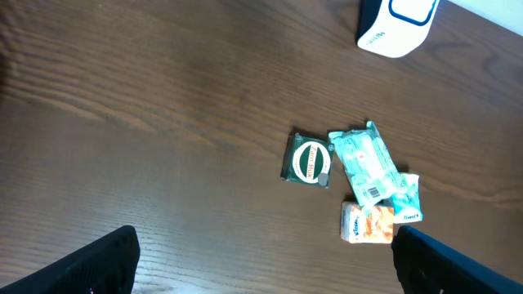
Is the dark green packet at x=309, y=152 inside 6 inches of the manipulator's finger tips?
no
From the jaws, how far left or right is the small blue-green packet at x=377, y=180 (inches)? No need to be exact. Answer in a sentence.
My estimate is 6 inches to the right.
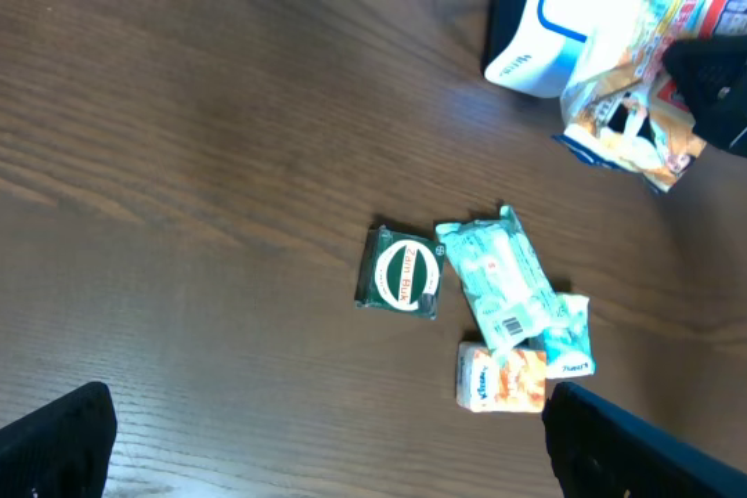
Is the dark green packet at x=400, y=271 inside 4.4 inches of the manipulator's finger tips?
no
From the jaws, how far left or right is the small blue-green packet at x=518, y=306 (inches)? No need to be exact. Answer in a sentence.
My estimate is 6 inches to the right.
